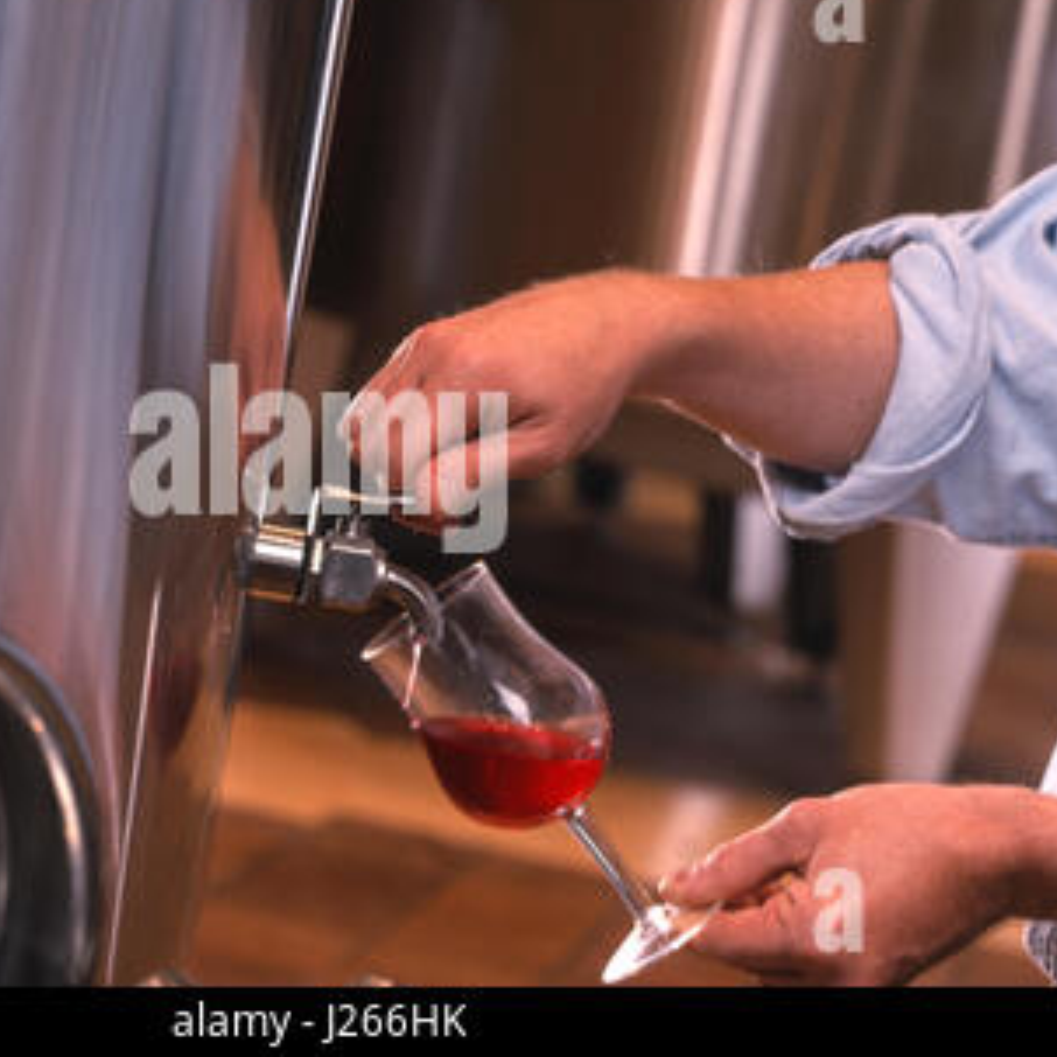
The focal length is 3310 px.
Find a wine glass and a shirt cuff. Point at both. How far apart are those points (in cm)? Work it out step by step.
Wine glass: at (519, 740), depth ≈ 121.6 cm
Shirt cuff: at (915, 383), depth ≈ 138.3 cm
Difference in the image plane ≈ 22.2 cm
Depth difference = 138.3 - 121.6 = 16.7 cm
Distance = sqrt(difference in the image plane^2 + depth difference^2) = sqrt(22.2^2 + 16.7^2) = 27.8 cm
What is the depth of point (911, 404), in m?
1.38
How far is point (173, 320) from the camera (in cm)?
96.0
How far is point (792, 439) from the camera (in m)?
1.39
